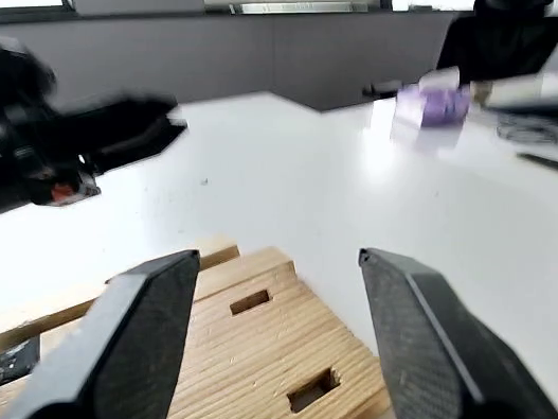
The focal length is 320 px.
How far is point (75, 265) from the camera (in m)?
0.333
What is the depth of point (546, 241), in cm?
35.5
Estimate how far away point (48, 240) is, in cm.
37.2
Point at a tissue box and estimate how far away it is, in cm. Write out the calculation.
Pixel: (419, 106)
Edges: (431, 126), (433, 89)
Size in the image = sqrt((433 - 431)^2 + (126 - 89)^2) = 37 px
Actual size ≈ 8.2 cm
Depth = focal length * actual size / size in the image = 320 * 8.2 / 37 = 70.9 cm
